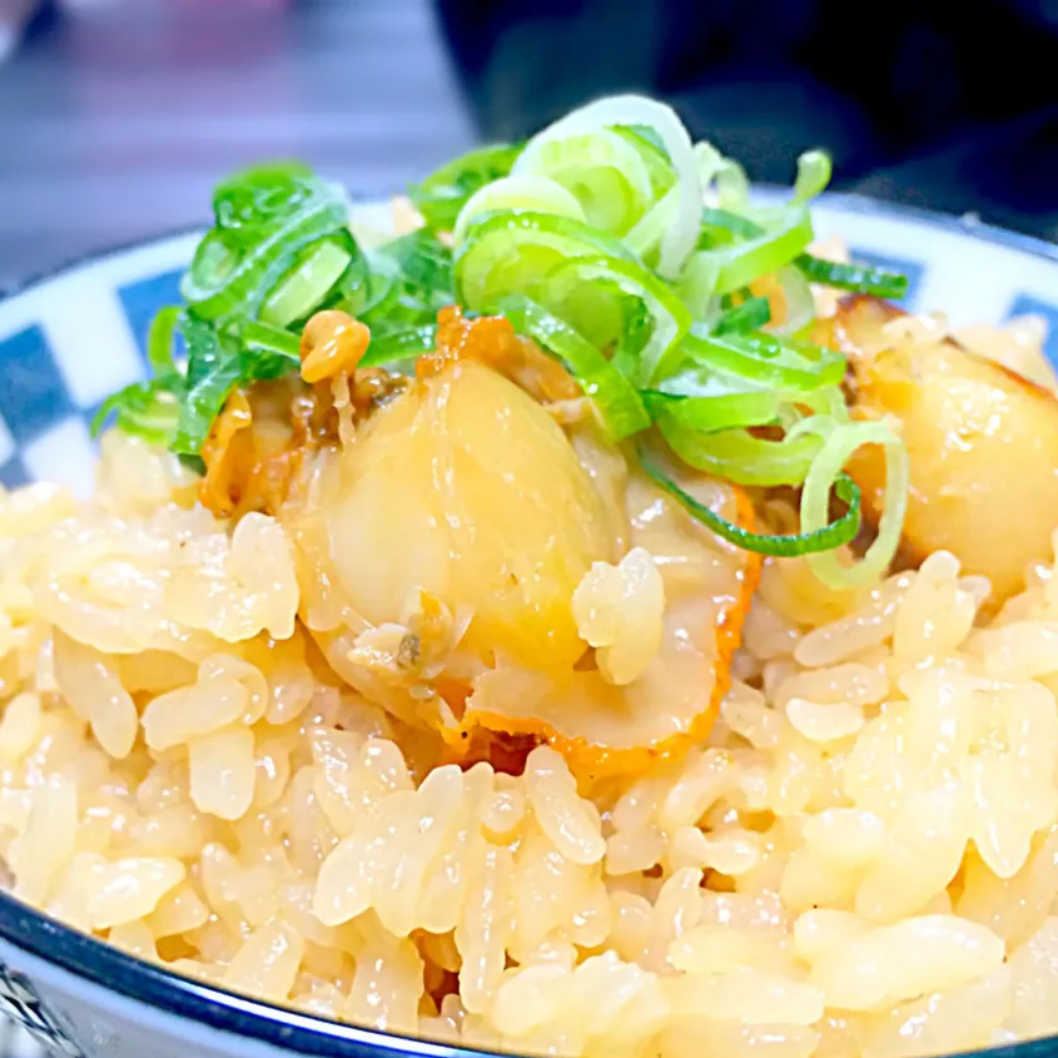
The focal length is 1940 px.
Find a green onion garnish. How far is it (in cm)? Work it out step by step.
Location: (565, 284)
Opposite edges: (195, 253), (897, 297)
Size in pixels = sqrt((897 - 195)^2 + (297 - 253)^2) = 703 px
Actual size: about 5.4 cm
Distance = focal length * actual size / size in pixels = 1940 * 5.4 / 703 = 14.9 cm
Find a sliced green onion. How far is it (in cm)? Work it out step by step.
Location: (760, 540)
Opposite edges: (642, 467), (853, 537)
Size in pixels = sqrt((853 - 642)^2 + (537 - 467)^2) = 222 px
Actual size: about 1.6 cm
Distance = focal length * actual size / size in pixels = 1940 * 1.6 / 222 = 14.0 cm
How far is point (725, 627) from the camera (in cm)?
14.0
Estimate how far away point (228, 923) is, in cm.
13.7
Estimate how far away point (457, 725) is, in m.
0.134
